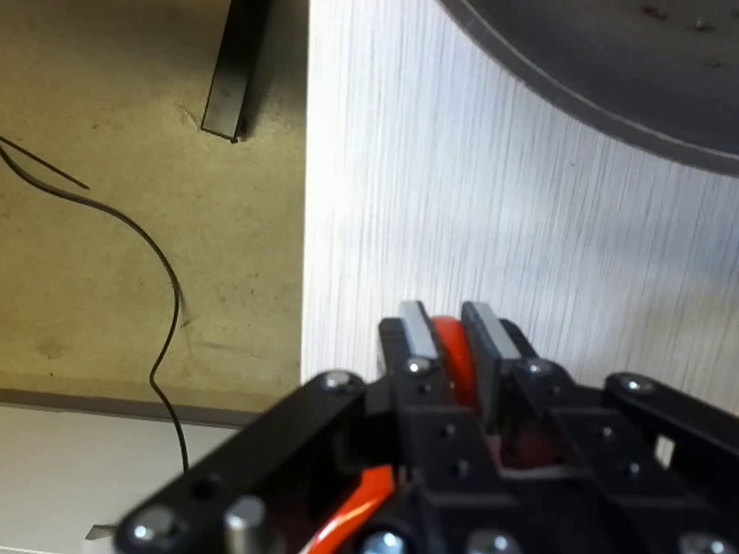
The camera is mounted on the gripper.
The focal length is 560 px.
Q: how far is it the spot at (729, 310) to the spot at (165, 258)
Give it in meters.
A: 1.25
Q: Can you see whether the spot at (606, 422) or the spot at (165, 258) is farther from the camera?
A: spot at (165, 258)
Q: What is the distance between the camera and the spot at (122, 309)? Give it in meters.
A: 1.36
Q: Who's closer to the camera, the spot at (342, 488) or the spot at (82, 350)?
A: spot at (342, 488)
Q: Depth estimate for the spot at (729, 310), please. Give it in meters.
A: 0.25
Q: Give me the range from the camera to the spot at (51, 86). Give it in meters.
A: 1.24
